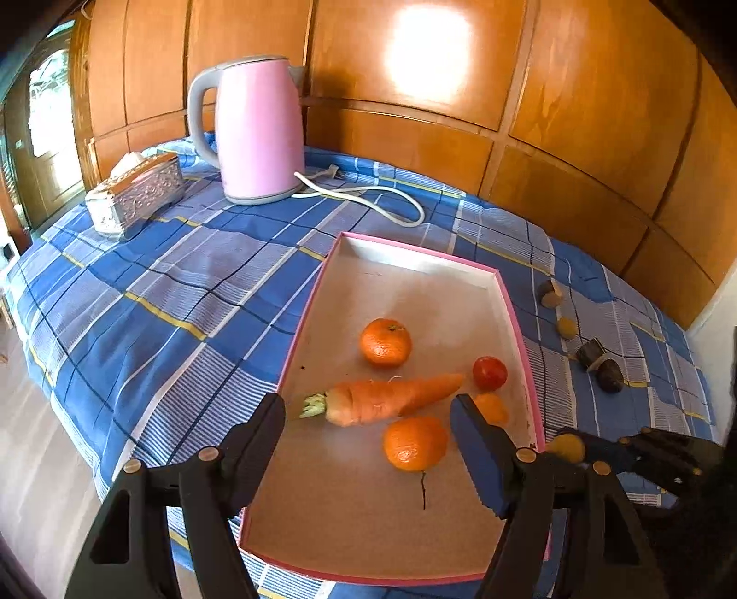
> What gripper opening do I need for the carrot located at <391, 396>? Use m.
0.025 meters
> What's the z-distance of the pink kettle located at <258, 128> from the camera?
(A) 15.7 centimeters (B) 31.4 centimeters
(B)
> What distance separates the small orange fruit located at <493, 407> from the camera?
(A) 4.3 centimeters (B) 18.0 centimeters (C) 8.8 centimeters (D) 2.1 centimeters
(B)
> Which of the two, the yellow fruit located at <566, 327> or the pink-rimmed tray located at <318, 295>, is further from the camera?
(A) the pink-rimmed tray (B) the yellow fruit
(B)
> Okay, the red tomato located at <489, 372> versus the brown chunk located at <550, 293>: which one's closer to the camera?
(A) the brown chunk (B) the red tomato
(B)
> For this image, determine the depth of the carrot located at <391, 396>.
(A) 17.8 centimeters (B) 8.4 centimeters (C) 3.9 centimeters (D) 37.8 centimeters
(A)
